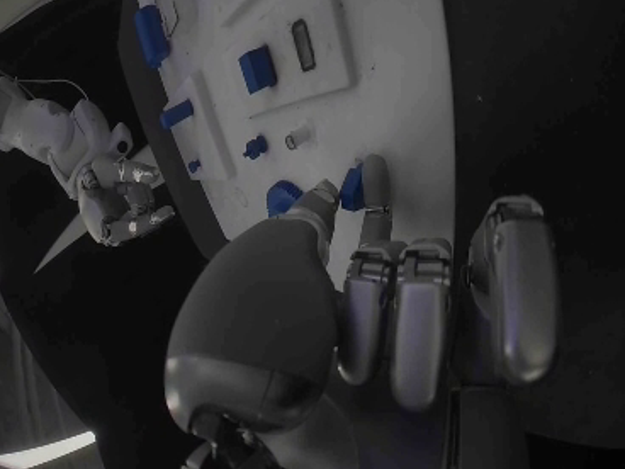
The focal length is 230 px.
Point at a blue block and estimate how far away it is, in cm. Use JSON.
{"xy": [257, 65], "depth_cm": 12.9}
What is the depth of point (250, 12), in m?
0.135
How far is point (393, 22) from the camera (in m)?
0.092
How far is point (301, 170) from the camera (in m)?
0.182
